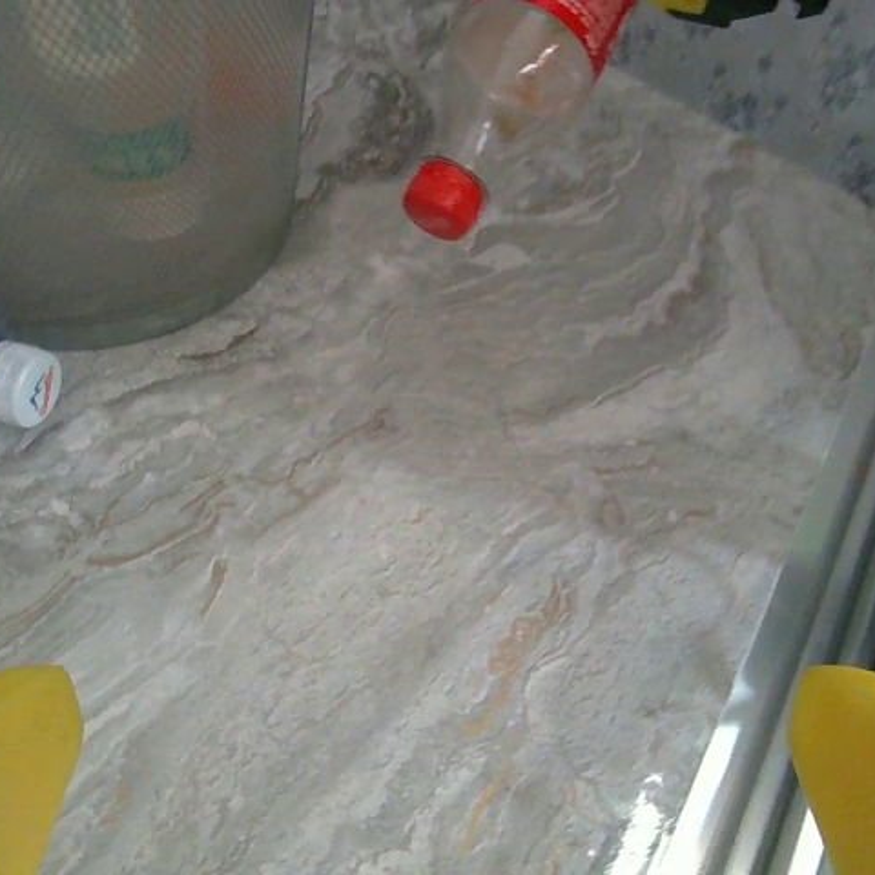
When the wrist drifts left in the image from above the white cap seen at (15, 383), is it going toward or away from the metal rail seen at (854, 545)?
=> Away from
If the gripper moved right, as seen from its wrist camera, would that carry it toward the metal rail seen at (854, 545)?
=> Yes
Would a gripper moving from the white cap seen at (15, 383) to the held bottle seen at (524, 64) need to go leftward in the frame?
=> No
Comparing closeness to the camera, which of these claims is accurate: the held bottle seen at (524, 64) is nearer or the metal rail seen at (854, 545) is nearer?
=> The held bottle is nearer
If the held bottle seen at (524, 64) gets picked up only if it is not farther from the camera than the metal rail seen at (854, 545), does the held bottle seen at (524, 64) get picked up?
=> Yes
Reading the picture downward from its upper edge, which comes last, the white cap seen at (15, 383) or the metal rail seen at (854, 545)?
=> The metal rail
